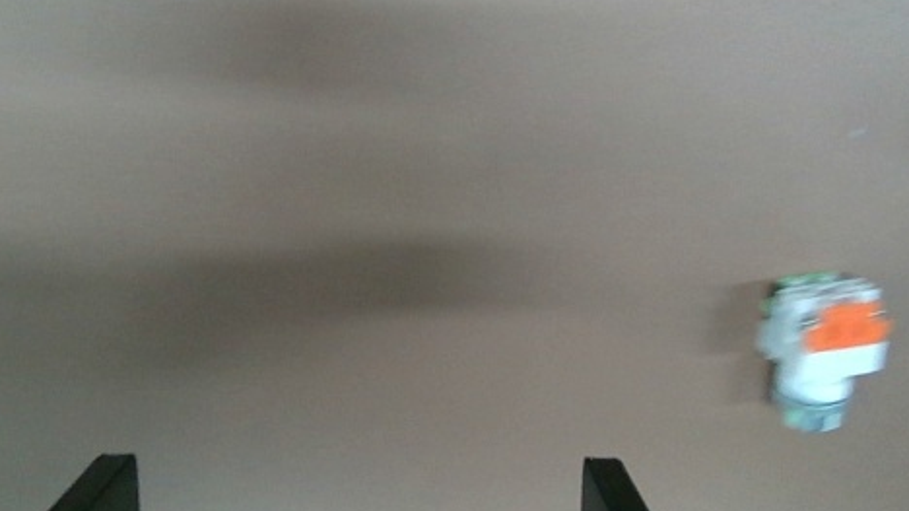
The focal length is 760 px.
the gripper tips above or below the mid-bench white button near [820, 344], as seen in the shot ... Below.
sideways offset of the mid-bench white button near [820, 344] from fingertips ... Right 0.175 meters.
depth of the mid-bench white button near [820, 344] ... 0.301 meters.
